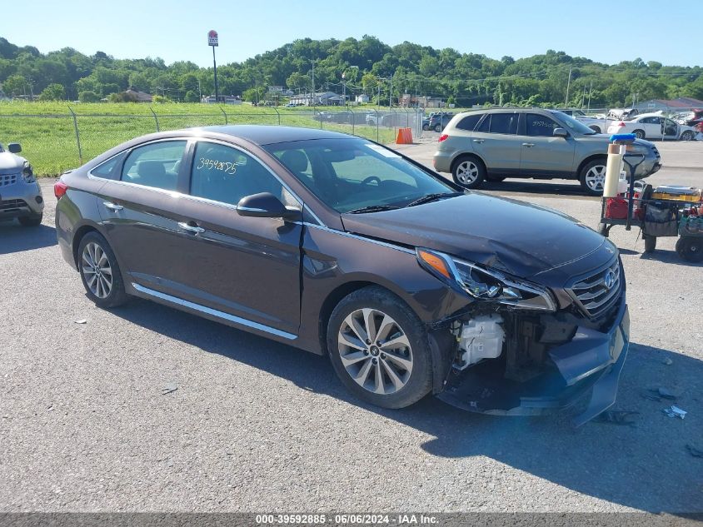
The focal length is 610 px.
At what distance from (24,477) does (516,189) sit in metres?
12.3

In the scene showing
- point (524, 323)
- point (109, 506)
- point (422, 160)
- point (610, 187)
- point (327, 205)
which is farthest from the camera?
point (422, 160)

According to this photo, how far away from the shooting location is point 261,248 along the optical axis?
164 inches

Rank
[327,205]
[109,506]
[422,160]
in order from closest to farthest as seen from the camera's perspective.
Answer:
[109,506], [327,205], [422,160]

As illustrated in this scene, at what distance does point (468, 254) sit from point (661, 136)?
35605 millimetres

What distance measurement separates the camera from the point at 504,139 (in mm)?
13534

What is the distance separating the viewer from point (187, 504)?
291 cm

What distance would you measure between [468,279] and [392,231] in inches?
22.7

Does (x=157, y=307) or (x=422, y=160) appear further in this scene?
(x=422, y=160)

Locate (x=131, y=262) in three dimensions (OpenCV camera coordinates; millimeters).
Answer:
(-1846, -7, 5151)

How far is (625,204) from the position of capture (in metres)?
7.49

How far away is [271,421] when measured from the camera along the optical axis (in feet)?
12.0

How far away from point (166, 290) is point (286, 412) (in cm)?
170

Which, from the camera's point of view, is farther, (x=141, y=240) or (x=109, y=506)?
(x=141, y=240)

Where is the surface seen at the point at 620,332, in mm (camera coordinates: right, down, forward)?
(1629, 418, 3720)

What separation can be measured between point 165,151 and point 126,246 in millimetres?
859

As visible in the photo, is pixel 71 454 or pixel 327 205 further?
pixel 327 205

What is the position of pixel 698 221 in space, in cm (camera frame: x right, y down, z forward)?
(396, -49, 702)

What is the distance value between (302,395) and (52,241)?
615cm

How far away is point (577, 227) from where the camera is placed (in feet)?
13.6

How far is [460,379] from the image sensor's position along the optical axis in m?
3.50

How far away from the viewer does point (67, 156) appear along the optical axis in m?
21.4

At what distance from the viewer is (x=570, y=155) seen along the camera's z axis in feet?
42.3
